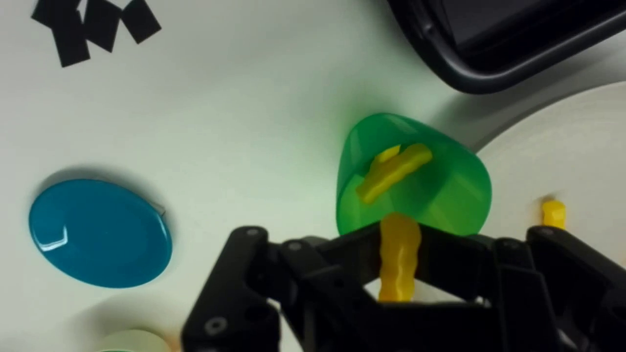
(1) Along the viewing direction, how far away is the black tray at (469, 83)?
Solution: 19.8cm
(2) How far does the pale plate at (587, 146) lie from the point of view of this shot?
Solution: 24.7cm
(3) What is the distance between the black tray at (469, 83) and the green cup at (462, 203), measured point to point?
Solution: 6.6cm
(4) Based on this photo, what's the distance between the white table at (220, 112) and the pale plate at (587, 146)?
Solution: 24.9cm
